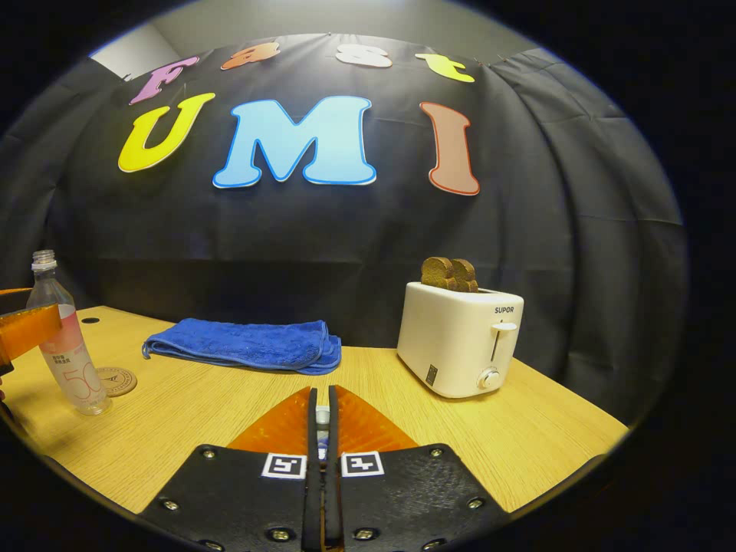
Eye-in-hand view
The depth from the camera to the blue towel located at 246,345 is 35 cm.
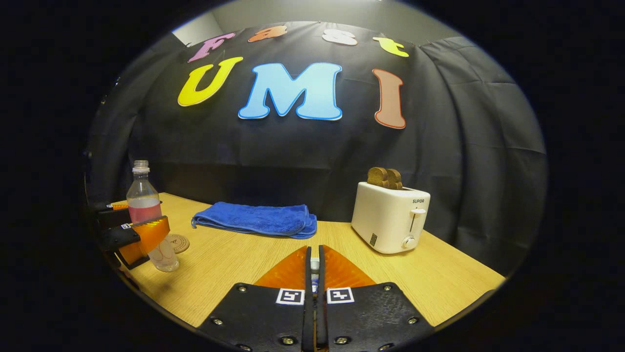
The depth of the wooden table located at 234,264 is 21 cm.
